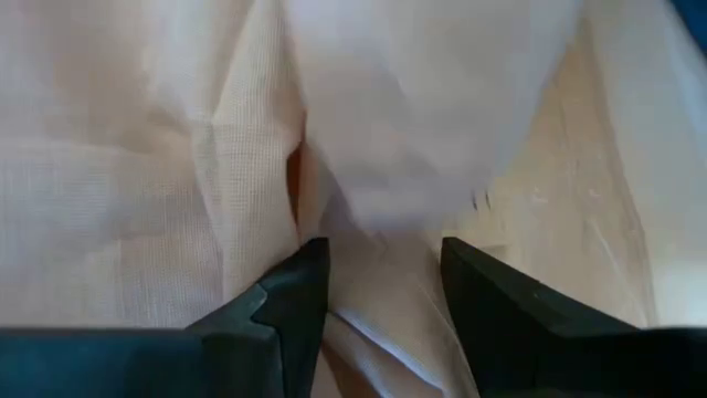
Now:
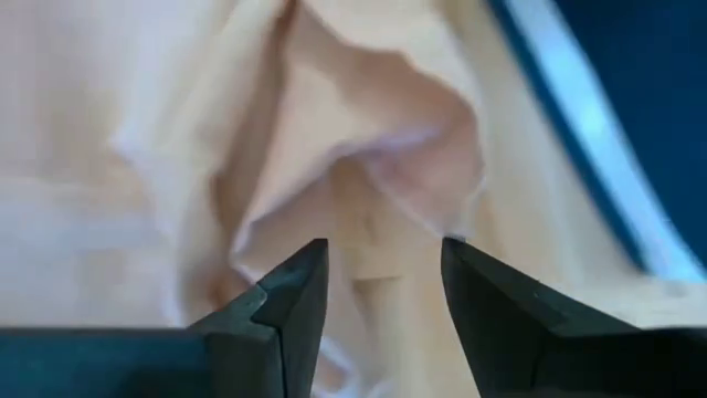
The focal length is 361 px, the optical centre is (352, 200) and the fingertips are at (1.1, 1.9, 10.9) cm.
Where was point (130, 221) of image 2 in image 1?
[180, 192]
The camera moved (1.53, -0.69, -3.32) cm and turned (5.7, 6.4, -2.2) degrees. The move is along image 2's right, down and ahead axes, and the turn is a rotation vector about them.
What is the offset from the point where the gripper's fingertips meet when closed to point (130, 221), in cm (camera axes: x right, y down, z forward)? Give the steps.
Match in image 1: (180, 192)
Lens distortion: small
With the camera's turn undone = (180, 192) rotated by (-5.7, -6.4, 2.2) degrees = (127, 221)
Parallax in x = 127 − 130 = -3 px, too small to triangulate
Estimated depth ≈ 13.1 cm
Right of the camera = (x − centre x) × depth / focal length = (130 − 352) × 13.1 / 361 = -8.1 cm
Down from the camera = (y − centre y) × depth / focal length = (221 − 200) × 13.1 / 361 = 0.8 cm
Offset = (right, down, depth) − fingertips = (-8.1, 0.8, 13.1) − (1.1, 1.9, 10.9) = (-9.2, -1.1, 2.2) cm
Between the fingers? no
